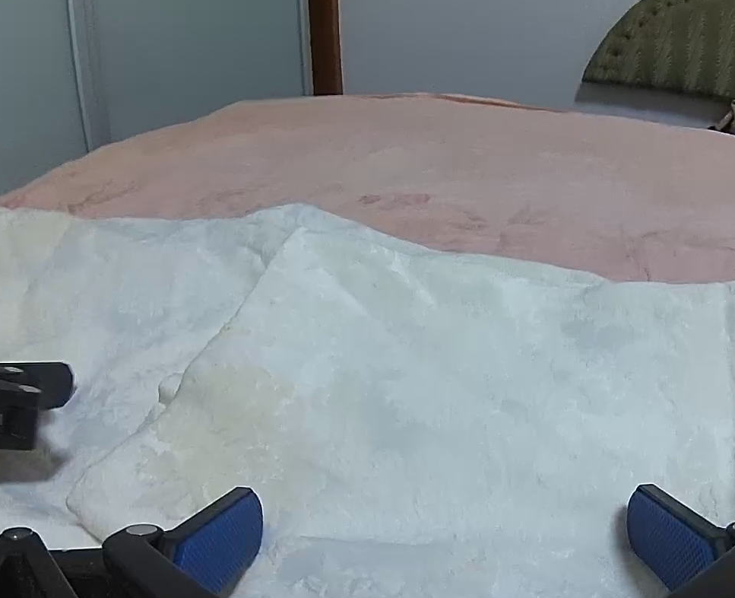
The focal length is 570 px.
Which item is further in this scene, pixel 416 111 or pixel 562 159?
pixel 416 111

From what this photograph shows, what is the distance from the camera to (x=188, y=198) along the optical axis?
47.8 cm

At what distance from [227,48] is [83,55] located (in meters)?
0.47

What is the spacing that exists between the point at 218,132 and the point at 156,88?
2.244 feet

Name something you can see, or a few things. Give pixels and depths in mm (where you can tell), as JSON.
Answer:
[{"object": "pants", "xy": [452, 384]}, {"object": "pink blanket", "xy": [604, 194], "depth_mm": 427}]

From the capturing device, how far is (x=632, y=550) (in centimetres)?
13.0

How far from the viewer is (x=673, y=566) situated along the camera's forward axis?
0.323ft

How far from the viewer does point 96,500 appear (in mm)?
145

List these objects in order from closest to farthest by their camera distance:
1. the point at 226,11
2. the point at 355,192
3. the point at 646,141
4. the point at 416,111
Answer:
the point at 355,192 < the point at 646,141 < the point at 416,111 < the point at 226,11

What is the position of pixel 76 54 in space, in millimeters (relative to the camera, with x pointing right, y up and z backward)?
(-602, 505, -983)

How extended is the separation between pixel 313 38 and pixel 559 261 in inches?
64.00

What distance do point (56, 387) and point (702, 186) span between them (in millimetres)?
502

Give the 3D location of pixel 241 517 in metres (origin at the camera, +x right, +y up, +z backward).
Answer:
(-0.030, -0.048, -0.121)

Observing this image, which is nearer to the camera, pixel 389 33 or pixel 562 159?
pixel 562 159

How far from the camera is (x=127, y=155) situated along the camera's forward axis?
2.018 ft

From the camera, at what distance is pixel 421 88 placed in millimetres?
1667

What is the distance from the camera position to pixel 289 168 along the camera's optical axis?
0.52 metres

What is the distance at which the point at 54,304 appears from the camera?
28.1 cm
